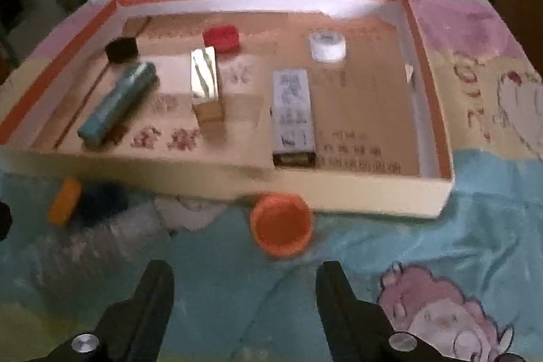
If a depth image from this camera shows near things brighter, would the red cap at (225,38) appear darker than the orange cap at (279,217)?
Yes
When painting this scene from back to front, would the red cap at (225,38) be painted after the orange cap at (279,217)?
No
Viewed upside down, would the orange cap at (279,217) look lower in the photo than the red cap at (225,38)?
No
Trimming the image upward from its lower edge, which of the red cap at (225,38) or the orange cap at (279,217) is the first to be trimmed off?
The orange cap
